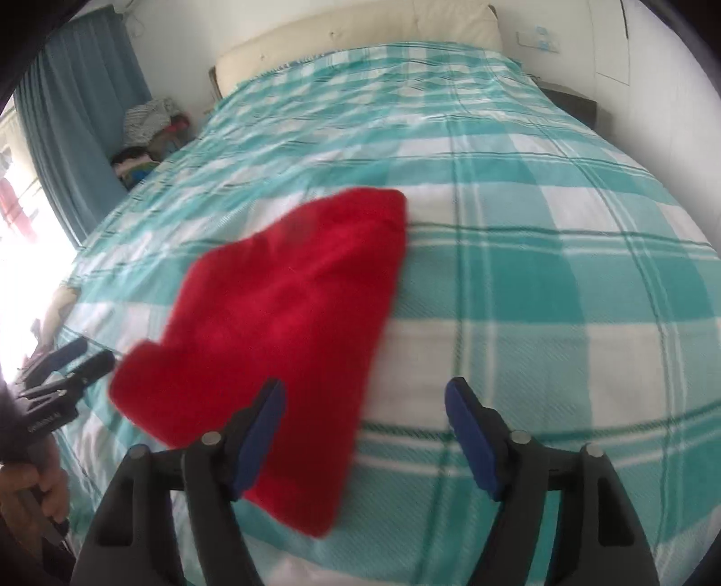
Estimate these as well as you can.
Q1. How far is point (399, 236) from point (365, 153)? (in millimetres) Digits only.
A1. 245

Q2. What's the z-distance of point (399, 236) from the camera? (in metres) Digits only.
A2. 0.224

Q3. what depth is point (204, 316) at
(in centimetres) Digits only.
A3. 20.7

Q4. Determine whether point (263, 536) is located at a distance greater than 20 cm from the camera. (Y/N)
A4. N

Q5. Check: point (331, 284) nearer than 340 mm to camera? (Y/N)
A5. Y

